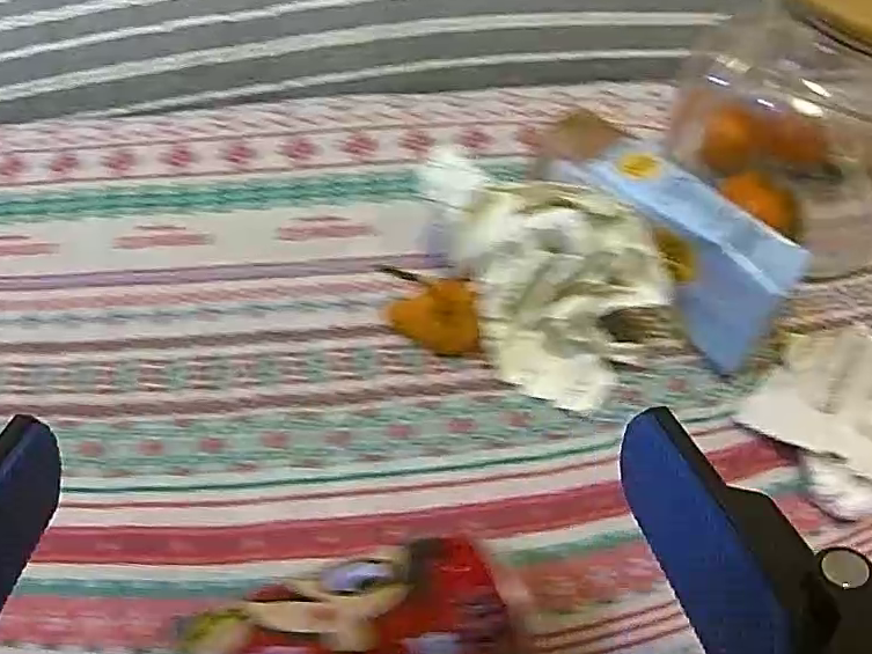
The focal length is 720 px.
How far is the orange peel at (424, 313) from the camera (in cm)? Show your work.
Physical size ≈ 3.5 cm
Opposite edges: (386, 308), (477, 321)
Size in the image = √((477 − 386)² + (321 − 308)²) = 92 px
Distance from the camera = focal length × physical size / size in the image = 720 × 3.5 / 92 = 27.4 cm
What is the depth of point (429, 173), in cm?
26.4
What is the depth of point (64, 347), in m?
0.263
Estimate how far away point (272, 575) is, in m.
0.204
